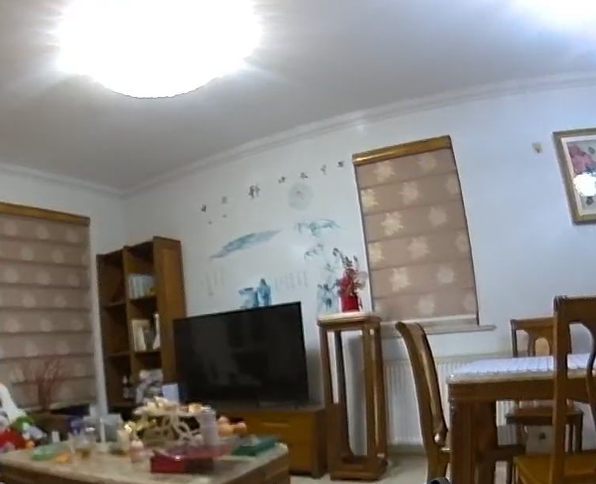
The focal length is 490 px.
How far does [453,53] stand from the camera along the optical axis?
10.202 feet

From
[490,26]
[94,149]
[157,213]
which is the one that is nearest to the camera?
[490,26]

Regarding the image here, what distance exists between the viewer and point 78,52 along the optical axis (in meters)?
2.585

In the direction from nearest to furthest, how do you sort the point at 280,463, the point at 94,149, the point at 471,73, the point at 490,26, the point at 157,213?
1. the point at 280,463
2. the point at 490,26
3. the point at 471,73
4. the point at 94,149
5. the point at 157,213

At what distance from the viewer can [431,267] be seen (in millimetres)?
3525

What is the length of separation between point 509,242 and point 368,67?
1.537 m

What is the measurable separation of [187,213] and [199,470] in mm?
3146

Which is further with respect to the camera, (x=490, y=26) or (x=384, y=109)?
(x=384, y=109)

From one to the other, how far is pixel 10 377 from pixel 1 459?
160.2cm

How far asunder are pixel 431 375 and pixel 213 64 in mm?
2061

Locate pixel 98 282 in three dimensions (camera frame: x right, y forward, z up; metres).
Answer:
(-1.924, 4.470, -0.353)

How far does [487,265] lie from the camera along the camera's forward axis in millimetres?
3334

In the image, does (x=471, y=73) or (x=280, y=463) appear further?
(x=471, y=73)

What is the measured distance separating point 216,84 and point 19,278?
2310 millimetres

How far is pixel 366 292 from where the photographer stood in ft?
12.167

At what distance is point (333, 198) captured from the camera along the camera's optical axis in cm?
396.4

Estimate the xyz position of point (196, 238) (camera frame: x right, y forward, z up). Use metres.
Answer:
(-0.932, 4.478, 0.046)

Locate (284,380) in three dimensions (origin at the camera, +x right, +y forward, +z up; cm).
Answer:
(-8.8, 343.3, -99.5)

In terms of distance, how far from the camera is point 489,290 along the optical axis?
329.3 cm

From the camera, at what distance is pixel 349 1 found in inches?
101.04

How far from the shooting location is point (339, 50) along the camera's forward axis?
3076 mm

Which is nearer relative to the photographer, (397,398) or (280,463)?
(280,463)

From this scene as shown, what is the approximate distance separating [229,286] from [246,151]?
1.243 m
